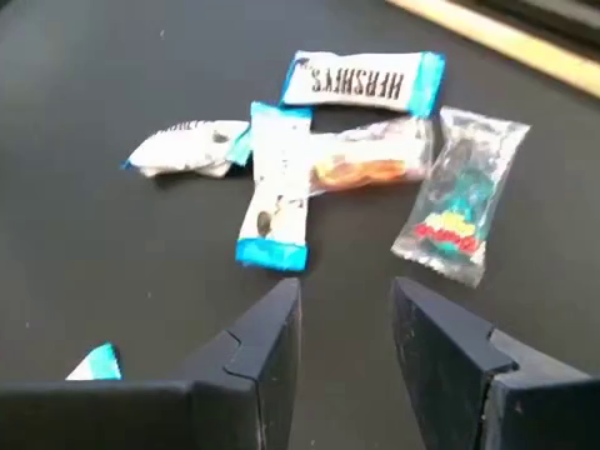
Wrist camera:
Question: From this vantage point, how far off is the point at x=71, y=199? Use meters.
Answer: Estimated at 0.285 meters.

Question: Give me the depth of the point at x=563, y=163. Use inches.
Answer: Its depth is about 6.7 inches.

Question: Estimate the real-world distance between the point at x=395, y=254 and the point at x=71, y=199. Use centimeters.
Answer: ~22.8 centimeters

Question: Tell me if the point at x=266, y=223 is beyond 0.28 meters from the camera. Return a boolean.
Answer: False

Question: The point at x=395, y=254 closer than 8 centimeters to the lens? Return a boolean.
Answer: False

